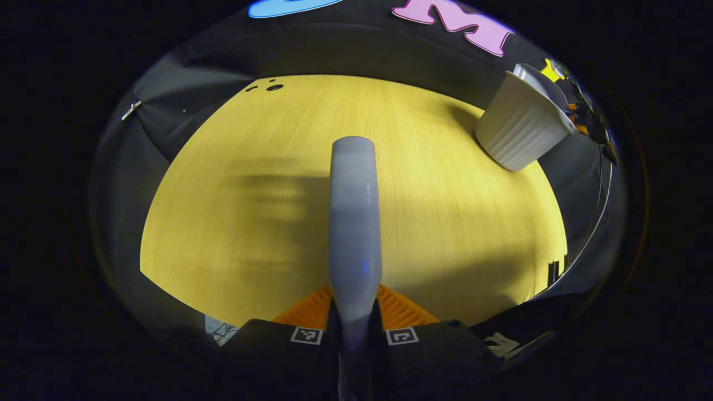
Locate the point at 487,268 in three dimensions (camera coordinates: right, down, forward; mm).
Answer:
(182, 101, 183)

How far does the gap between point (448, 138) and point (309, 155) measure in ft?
0.90

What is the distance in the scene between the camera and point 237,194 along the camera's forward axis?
0.654ft

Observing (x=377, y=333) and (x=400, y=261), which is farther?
(x=400, y=261)

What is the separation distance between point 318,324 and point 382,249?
0.12 m

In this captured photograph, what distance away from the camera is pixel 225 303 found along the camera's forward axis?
0.430 feet

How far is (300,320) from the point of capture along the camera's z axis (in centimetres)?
7.9

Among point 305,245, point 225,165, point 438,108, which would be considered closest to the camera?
point 305,245

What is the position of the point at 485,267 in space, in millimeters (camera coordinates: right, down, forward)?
(178, 99, 183)

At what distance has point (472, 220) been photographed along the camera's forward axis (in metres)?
0.22

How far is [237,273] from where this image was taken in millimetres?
153

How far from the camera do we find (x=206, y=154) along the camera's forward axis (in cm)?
22.7

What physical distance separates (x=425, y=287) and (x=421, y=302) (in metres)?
0.02

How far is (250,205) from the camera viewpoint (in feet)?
0.64

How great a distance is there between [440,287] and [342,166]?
18.2 centimetres

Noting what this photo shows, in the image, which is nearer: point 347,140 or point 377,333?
point 377,333

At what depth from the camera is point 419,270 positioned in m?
0.18

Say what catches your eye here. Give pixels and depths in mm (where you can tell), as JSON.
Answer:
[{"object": "broom", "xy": [353, 223], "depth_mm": 108}, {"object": "desktop", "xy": [223, 223], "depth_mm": 178}, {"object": "garbage bin", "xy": [521, 131]}, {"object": "table", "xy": [250, 223], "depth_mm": 184}]
